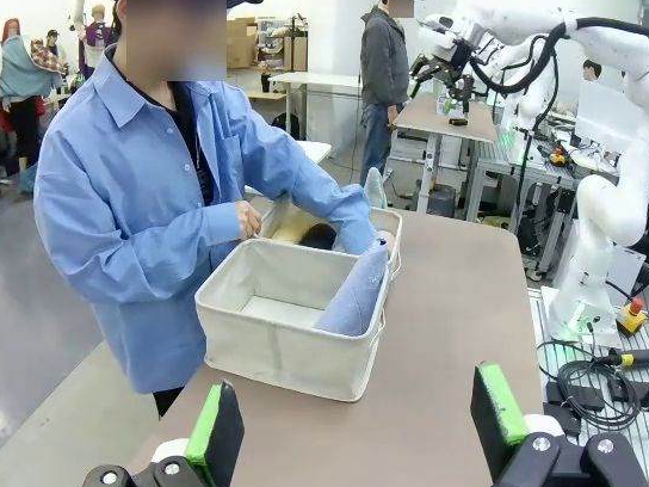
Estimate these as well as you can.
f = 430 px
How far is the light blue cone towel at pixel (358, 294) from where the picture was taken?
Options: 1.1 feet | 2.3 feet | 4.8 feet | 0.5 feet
2.3 feet
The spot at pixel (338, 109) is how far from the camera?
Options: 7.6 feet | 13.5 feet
13.5 feet
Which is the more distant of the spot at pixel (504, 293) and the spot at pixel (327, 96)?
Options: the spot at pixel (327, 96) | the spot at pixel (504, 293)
the spot at pixel (327, 96)
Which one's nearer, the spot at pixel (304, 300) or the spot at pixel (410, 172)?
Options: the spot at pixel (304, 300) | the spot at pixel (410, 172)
the spot at pixel (304, 300)
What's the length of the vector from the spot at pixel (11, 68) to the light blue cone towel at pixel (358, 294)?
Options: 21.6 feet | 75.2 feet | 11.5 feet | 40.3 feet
11.5 feet
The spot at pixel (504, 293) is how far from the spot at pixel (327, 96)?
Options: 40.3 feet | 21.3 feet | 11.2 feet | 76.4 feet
11.2 feet
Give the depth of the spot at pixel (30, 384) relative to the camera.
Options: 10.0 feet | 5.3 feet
5.3 feet
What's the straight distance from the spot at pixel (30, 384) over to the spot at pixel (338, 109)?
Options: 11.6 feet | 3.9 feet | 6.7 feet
11.6 feet
